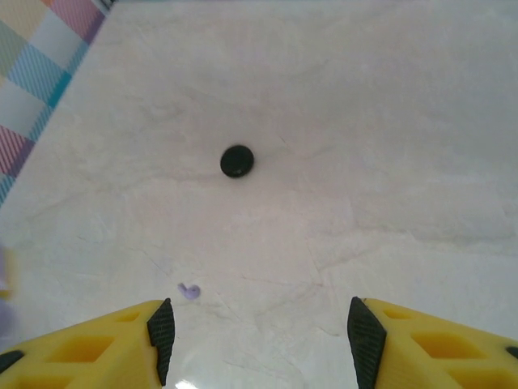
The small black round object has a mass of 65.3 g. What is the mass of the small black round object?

The small black round object has a mass of 65.3 g.

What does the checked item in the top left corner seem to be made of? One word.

Fabric

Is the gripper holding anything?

No, it's empty.

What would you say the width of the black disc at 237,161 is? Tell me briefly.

Probably around 1.9 inches.

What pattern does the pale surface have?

Faint marble-like veining

